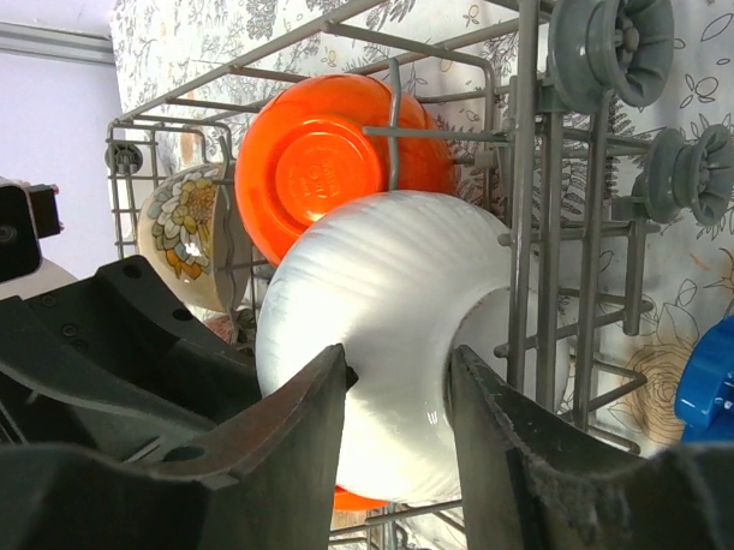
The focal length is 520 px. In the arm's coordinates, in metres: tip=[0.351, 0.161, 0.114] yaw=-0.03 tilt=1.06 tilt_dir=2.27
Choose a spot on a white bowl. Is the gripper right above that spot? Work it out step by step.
White bowl: pixel (367, 309)
Where the gripper would land: (416, 349)
Error right in the image ≈ -0.013 m
Error up in the image ≈ 0.012 m
Image right, in the arm's axes = (cos(yaw), sin(yaw)) = (cos(-0.03), sin(-0.03)) = (1.000, -0.030)
Image up, in the arm's axes = (-sin(yaw), cos(yaw)) = (0.030, 1.000)
Move = error right × image right + error up × image up = -0.013 × (1.000, -0.030) + 0.012 × (0.030, 1.000) = (-0.013, 0.012) m
Target = tip + move = (0.351, 0.161) + (-0.013, 0.012) = (0.338, 0.173) m
Distance to move = √((-0.013)² + 0.012²) = 0.018 m
Lined up (within 0.02 m)? 0.018 < 0.02, so yes
